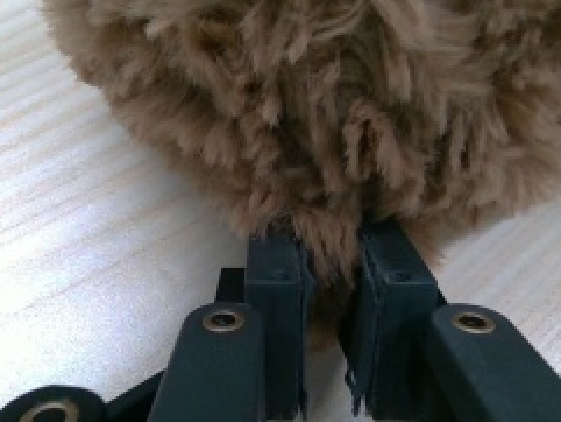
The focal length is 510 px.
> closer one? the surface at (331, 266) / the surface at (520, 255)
The surface at (331, 266), I think.
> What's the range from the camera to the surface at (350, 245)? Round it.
8 centimetres or so.
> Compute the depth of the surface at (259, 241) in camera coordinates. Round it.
It's 8 centimetres away.
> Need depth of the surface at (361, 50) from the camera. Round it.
That's 7 centimetres.
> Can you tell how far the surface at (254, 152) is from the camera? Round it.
It's roughly 8 centimetres from the lens.
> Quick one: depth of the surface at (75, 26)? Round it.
8 centimetres, roughly.
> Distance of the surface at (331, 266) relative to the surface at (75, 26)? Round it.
I'd say 6 centimetres.
